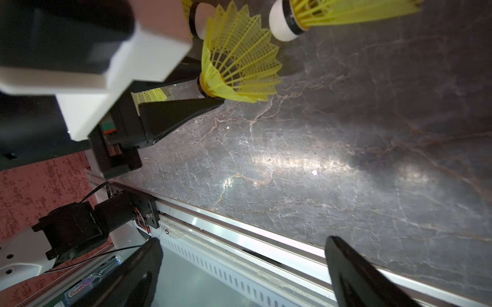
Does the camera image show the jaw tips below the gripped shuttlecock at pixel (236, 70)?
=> Yes.
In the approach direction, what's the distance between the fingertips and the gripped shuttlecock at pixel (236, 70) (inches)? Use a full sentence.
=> The along-axis distance from the fingertips to the gripped shuttlecock at pixel (236, 70) works out to 3 inches.
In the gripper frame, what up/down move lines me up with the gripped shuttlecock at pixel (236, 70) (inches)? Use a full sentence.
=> The gripper's vertical error to the gripped shuttlecock at pixel (236, 70), expressed in its own frame, is 3 inches up.
